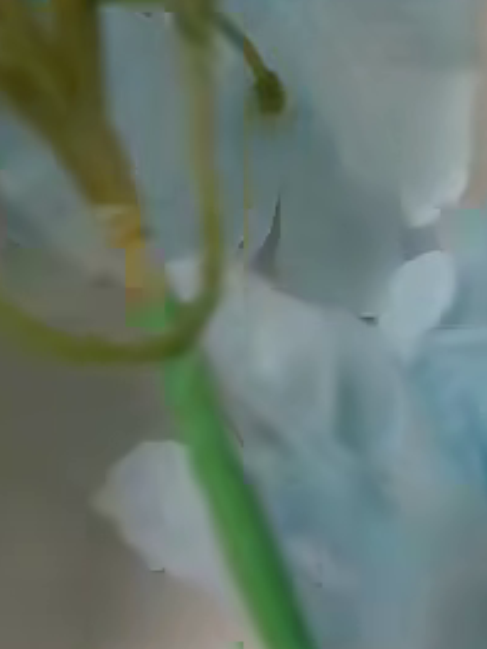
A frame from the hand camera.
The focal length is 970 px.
1. What distance is point (62, 320) from the camera at? (Unit: mm) Number only.
155
2. What distance is point (222, 608) from the camera at? (Unit: mm) Number only.
130
3. What distance is point (8, 601) from the camera at? (Unit: mm) Number only.
128
4. What distance is point (30, 605) from the camera at? (Unit: mm) Number only.
128
5. What distance is point (394, 170) from the camera at? (Unit: mm) Number only.
166
6. What distance is point (116, 318) from the camera at? (Unit: mm) Number only.
157
